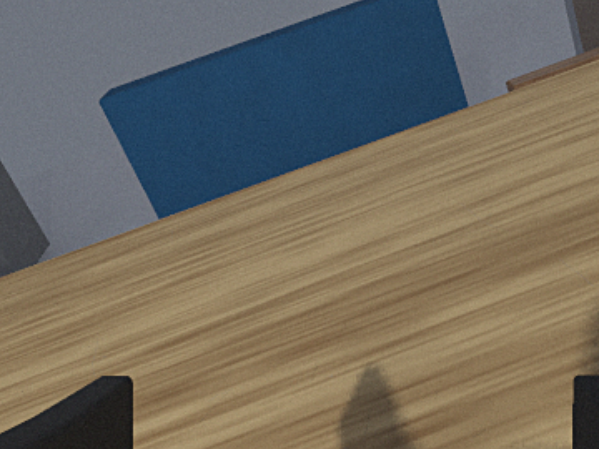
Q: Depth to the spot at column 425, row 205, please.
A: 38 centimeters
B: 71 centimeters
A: A
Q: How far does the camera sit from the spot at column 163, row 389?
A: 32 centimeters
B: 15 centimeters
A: A
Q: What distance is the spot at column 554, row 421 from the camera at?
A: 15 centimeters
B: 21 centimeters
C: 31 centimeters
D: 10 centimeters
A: B
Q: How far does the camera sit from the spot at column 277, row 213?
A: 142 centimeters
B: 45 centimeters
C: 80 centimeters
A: B
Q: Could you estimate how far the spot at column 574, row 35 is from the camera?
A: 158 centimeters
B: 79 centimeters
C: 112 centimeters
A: A
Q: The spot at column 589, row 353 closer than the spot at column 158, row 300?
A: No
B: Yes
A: B
